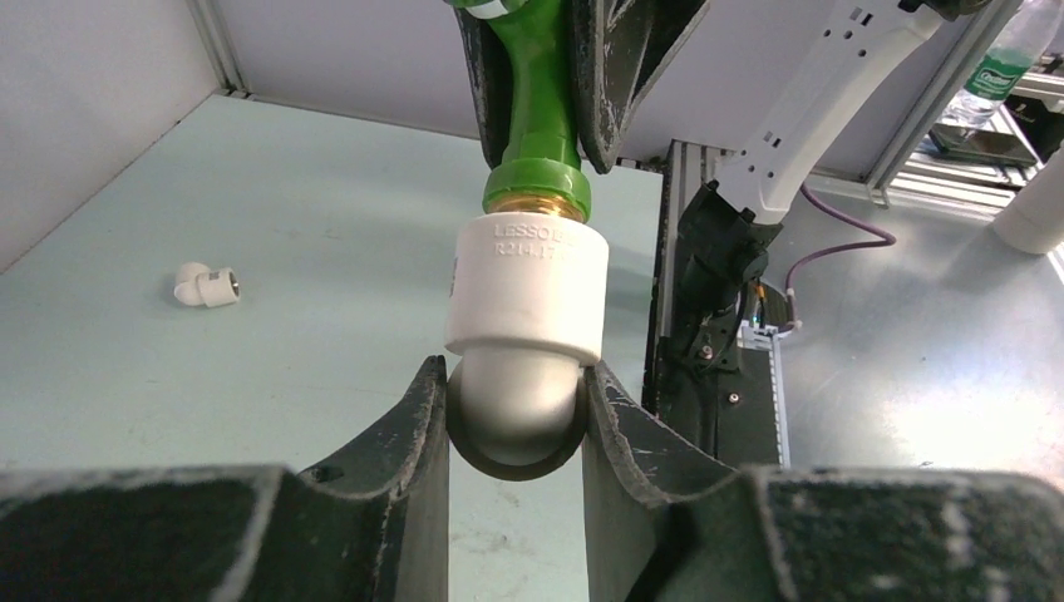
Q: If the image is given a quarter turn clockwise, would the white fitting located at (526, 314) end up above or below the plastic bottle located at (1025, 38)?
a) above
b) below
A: a)
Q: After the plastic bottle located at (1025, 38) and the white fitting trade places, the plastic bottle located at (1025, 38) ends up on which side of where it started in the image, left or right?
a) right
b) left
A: b)
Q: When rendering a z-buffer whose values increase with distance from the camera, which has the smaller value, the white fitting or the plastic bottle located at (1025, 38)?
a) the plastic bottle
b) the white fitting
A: b)
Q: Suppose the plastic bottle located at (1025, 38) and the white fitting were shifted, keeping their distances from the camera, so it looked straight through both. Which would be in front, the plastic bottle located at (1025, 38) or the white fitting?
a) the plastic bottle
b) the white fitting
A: b)
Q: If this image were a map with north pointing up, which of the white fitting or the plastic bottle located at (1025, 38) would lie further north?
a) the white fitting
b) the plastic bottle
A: b)
